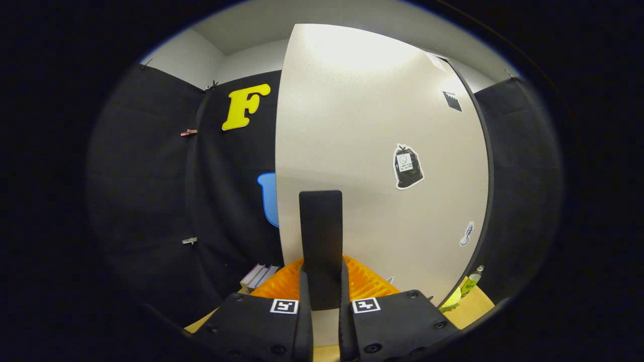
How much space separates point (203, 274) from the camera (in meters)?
0.627

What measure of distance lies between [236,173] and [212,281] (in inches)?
30.85

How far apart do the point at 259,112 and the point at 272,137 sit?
181mm

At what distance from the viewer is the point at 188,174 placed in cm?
70.6

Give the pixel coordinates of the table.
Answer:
[473,304]

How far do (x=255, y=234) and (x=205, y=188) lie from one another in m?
0.404

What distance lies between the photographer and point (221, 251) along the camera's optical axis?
725 mm

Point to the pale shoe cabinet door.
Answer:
(372, 151)

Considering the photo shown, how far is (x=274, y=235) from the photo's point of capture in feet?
2.441

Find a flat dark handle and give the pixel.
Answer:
[321,236]

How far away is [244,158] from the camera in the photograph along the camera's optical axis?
73.9 centimetres

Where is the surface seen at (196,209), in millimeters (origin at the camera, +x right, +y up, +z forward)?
(-715, -139, 702)

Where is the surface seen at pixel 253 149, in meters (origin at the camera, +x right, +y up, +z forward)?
(-0.356, 0.217, 0.734)

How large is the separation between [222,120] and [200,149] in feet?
0.733

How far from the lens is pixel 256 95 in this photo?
0.699 m

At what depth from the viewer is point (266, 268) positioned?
0.474 m

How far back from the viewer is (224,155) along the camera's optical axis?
0.736 m
